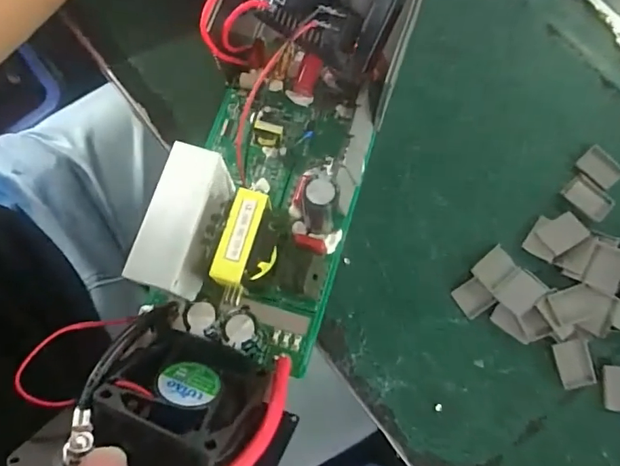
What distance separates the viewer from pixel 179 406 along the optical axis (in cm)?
20.7

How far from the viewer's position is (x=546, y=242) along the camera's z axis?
0.908ft

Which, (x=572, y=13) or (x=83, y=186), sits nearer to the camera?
(x=572, y=13)

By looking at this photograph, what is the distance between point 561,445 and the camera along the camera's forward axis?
0.842 ft

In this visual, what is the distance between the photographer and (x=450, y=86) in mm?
298

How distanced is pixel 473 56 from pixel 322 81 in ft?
0.320

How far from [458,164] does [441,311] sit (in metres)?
0.090

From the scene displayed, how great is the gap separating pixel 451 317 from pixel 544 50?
0.598 ft

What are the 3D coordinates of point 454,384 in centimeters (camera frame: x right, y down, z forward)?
(8.0, 8.4, 26.6)

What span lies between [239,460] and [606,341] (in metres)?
0.209

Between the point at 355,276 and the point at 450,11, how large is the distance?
0.592 ft

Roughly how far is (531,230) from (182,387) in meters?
0.212

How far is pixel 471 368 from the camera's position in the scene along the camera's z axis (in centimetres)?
26.7

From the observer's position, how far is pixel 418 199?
289 mm

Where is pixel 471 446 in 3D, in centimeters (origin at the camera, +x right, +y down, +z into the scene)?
(8.7, 11.6, 25.8)

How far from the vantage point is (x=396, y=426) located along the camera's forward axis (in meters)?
0.261

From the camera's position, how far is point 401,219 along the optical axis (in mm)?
287

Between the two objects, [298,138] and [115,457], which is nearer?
[115,457]

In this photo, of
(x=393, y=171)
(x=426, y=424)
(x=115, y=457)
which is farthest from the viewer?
(x=393, y=171)

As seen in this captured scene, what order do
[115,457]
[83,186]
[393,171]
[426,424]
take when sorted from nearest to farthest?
1. [115,457]
2. [426,424]
3. [393,171]
4. [83,186]

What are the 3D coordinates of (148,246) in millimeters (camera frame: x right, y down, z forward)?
(-75, 6, 219)

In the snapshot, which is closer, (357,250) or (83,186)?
(357,250)

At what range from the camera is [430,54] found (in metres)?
0.300
